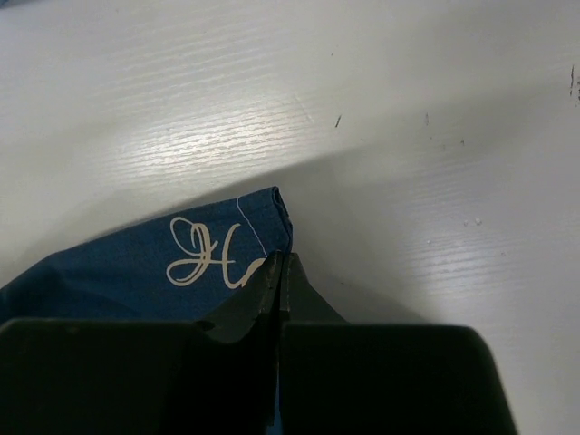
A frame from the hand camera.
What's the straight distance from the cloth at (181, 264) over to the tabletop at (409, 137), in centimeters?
Roughly 15.2 cm.
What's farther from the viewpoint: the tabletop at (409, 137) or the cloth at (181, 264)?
The cloth is more distant.
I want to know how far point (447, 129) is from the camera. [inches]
Around 7.3 in.
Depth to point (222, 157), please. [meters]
I'd say 0.205 m.
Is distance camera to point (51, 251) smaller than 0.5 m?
yes
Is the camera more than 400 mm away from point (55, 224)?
no
